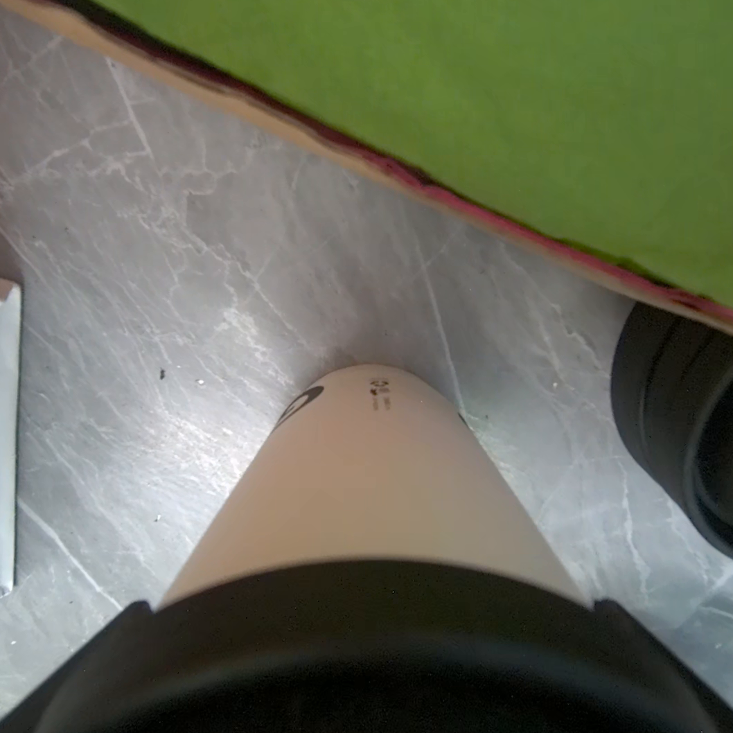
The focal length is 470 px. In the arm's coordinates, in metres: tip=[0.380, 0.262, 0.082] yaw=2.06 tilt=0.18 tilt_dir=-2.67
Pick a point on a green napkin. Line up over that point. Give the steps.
Green napkin: pixel (602, 92)
Where the gripper would land: (375, 459)
Gap right in the picture ≈ 0.045 m
Gap up in the picture ≈ 0.097 m
Picture right, in the arm's axes = (cos(yaw), sin(yaw)) = (cos(2.06), sin(2.06)) = (-0.470, 0.883)
Picture up, in the arm's axes = (-sin(yaw), cos(yaw)) = (-0.883, -0.470)
Move = gap right · picture right + gap up · picture up = 0.045 · (-0.470, 0.883) + 0.097 · (-0.883, -0.470) = (-0.107, -0.006) m
Target = tip + move = (0.380, 0.262) + (-0.107, -0.006) = (0.273, 0.256) m
Distance to move = √((-0.107)² + (-0.006)²) = 0.107 m
Lined up before moving (within 0.02 m)? 0.107 ≥ 0.02, so no
